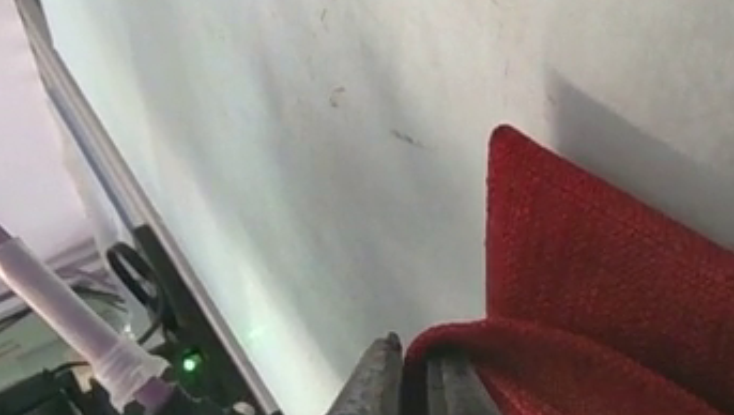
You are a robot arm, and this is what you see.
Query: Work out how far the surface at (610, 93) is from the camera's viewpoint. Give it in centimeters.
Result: Seen from the camera, the surface at (610, 93) lies at a depth of 13.1 cm.
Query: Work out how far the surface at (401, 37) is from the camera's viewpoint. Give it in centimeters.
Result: Seen from the camera, the surface at (401, 37) lies at a depth of 18.1 cm.
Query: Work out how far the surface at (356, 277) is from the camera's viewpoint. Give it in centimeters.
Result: Seen from the camera, the surface at (356, 277) lies at a depth of 26.2 cm.
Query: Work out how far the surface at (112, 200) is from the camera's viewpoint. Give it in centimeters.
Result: Seen from the camera, the surface at (112, 200) lies at a depth of 60.5 cm.
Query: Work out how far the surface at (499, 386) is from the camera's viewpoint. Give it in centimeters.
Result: Seen from the camera, the surface at (499, 386) lies at a depth of 14.6 cm.
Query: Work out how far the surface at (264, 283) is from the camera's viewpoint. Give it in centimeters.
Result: Seen from the camera, the surface at (264, 283) lies at a depth of 36.3 cm.
